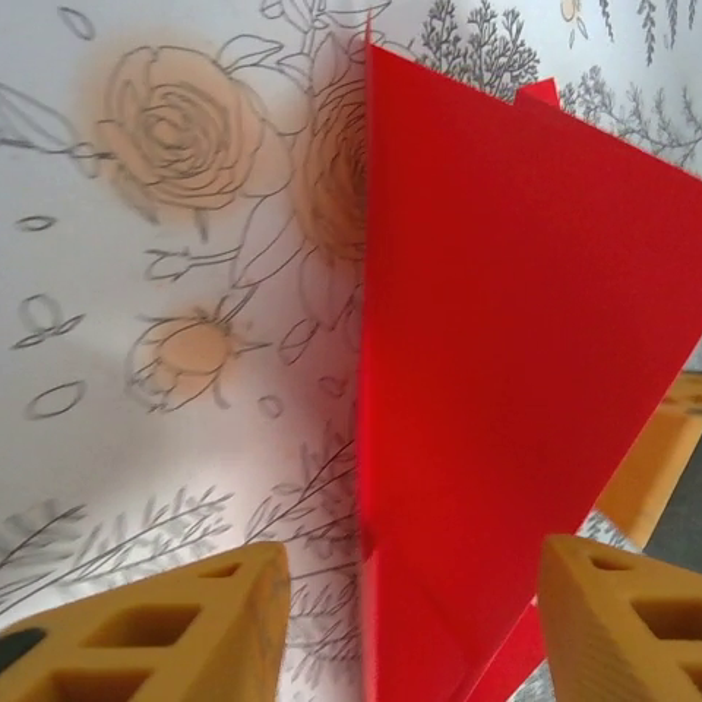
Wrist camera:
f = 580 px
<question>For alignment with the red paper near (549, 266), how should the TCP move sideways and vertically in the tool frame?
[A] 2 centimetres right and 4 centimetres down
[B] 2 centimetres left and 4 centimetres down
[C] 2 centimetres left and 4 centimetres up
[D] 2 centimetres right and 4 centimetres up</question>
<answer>D</answer>
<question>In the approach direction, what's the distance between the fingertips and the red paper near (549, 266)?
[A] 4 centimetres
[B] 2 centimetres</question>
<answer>B</answer>
